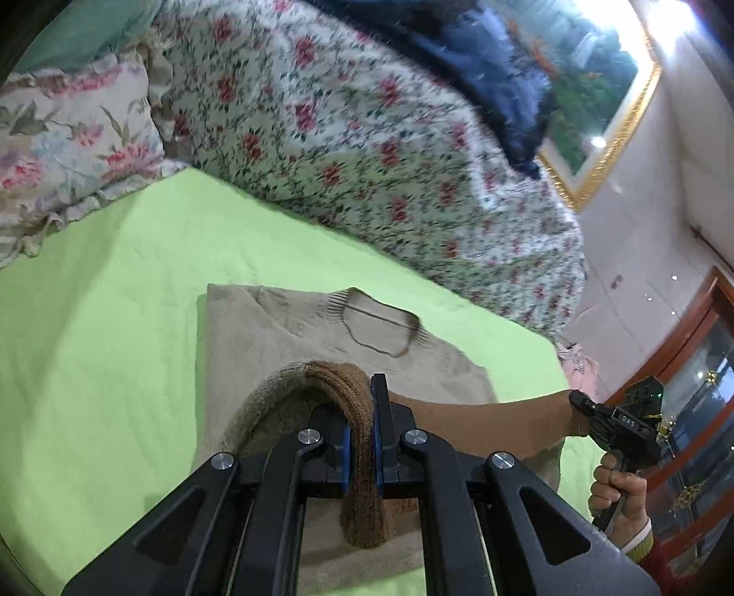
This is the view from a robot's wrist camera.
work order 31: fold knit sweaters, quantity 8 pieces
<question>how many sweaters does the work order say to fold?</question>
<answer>8 pieces</answer>
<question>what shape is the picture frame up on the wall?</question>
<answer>it looks rectangular.</answer>
<question>delta depth the floral quilt located at <367, 151> vs the point at <159, 457>? (in millimeters) Number only.</question>
<answer>246</answer>
<question>Which object lies further away from the lens, the point at <196, 136> or the point at <466, 288>?</question>
<answer>point at <466, 288></answer>
<question>how far away is the small beige knit sweater located at <294, 339> from the camera in this shot
(in millimeters) Number only.</question>
<answer>291</answer>
<question>distance from camera to the point at <266, 277>? (in millimeters) Number only.</question>
<answer>339</answer>
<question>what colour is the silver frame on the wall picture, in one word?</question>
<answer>gold</answer>
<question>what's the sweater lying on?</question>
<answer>the green sheet</answer>
